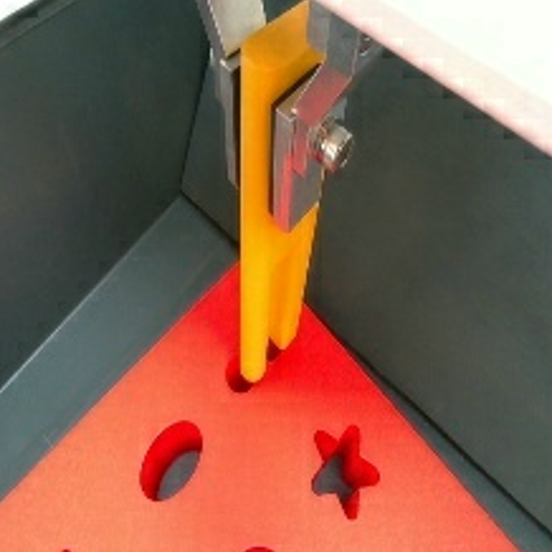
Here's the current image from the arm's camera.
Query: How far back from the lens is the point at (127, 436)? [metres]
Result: Depth: 0.217 metres.
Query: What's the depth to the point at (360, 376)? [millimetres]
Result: The camera is 243 millimetres from the point at (360, 376).
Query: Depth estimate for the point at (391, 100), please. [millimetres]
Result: Looks like 268 millimetres.
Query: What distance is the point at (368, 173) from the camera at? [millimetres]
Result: Somewhere near 280 millimetres.
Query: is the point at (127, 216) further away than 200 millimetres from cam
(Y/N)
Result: Y
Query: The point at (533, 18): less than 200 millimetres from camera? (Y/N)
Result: Y
